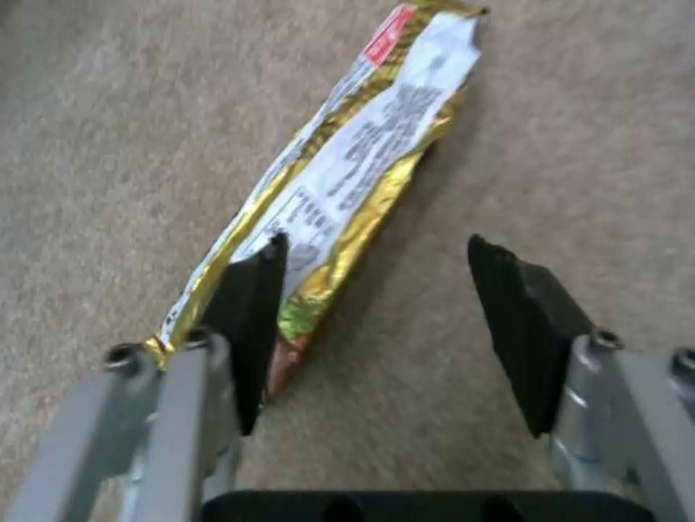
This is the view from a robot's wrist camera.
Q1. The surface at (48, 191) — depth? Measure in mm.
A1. It's roughly 215 millimeters from the lens.

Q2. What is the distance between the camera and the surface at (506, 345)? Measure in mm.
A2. Approximately 101 millimeters.

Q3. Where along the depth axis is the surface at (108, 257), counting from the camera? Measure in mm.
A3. Depth: 191 millimeters.

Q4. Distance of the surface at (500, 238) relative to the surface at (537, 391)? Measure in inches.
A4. The distance is about 2.8 inches.

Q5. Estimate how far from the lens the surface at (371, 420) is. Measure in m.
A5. 0.137 meters, roughly.

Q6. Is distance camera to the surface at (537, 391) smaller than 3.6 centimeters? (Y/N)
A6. N

